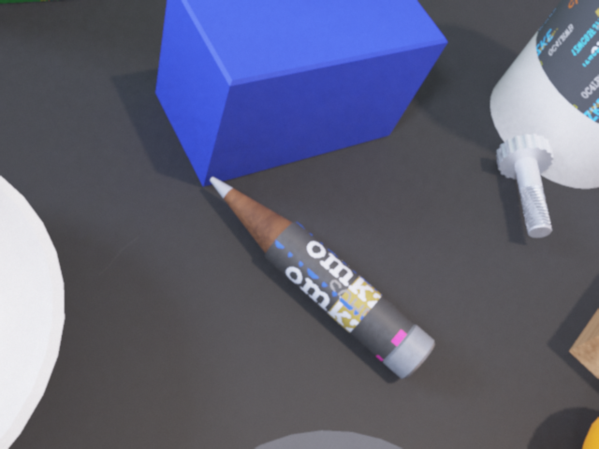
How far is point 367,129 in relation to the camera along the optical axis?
0.892 ft

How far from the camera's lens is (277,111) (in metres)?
0.225

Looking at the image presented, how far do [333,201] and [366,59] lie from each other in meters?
0.063

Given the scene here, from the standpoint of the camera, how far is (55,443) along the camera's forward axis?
0.187 metres

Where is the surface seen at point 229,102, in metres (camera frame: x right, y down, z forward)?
(-0.023, -0.040, 0.206)

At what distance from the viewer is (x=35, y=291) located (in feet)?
0.611

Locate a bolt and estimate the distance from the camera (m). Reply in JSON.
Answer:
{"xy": [526, 168], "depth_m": 0.280}

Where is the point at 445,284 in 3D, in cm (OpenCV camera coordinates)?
(5.9, 2.4, 25.5)

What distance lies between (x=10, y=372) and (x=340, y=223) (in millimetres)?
133

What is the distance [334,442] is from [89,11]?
21.5cm

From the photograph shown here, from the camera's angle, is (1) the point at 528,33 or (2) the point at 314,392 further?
(1) the point at 528,33

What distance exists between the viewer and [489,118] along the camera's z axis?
0.315m

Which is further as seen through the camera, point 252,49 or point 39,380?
point 252,49

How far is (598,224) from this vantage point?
0.298 m

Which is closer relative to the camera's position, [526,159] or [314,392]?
[314,392]

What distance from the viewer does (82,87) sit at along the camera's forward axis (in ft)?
0.838

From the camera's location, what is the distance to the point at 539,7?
1.241ft

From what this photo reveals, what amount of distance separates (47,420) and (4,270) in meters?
0.047
